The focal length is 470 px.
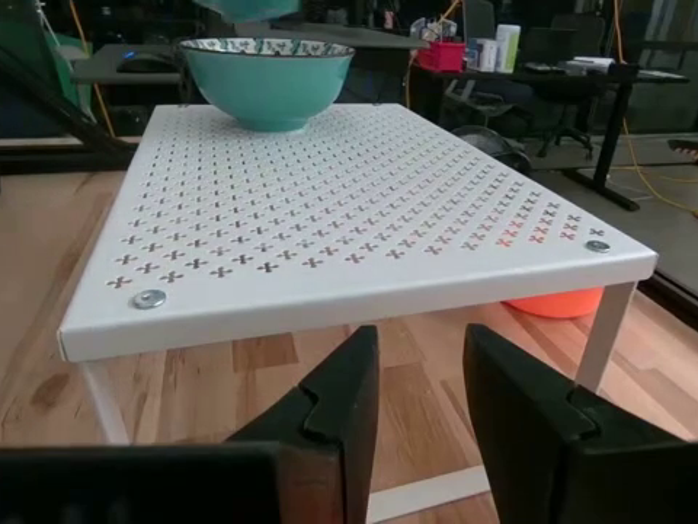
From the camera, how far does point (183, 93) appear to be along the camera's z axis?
0.65 m

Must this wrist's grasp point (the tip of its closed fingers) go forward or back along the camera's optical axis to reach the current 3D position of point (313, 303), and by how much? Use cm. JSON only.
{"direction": "forward", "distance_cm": 4.4}

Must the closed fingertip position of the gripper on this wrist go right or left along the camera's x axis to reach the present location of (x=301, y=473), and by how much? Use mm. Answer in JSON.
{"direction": "left", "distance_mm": 22}

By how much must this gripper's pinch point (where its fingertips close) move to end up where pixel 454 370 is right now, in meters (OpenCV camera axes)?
(0.055, 0.056, 0.213)

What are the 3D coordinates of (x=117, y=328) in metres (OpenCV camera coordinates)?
(-0.066, 0.019, 0.138)

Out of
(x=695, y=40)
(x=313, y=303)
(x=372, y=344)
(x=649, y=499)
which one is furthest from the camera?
(x=695, y=40)

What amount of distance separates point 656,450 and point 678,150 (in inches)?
199.27

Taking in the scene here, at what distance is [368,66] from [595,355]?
1.08 meters

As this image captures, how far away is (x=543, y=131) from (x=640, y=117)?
172.4cm

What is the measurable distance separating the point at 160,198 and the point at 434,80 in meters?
2.64

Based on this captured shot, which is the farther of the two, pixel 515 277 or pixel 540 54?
pixel 540 54

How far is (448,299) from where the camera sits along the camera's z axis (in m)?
0.17

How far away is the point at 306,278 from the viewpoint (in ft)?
0.53

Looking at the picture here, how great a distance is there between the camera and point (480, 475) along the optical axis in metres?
0.24

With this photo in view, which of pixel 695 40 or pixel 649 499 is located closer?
pixel 649 499

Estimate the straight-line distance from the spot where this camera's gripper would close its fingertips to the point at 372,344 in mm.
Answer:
20

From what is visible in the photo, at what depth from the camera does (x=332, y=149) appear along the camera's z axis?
12.12 inches

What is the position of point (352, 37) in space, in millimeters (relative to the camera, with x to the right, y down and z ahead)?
(11, -587, 1231)

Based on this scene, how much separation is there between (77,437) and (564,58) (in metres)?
3.32

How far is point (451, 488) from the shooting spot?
238 millimetres

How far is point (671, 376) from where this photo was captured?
316 millimetres

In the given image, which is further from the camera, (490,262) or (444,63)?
(444,63)

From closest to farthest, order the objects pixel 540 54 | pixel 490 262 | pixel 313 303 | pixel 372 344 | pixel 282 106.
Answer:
pixel 372 344 < pixel 313 303 < pixel 490 262 < pixel 282 106 < pixel 540 54

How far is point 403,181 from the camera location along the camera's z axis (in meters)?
0.26

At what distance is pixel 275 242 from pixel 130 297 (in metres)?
0.06

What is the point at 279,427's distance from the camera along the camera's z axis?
0.205 ft

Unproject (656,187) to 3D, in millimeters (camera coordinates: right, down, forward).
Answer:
(2267, -553, 3308)
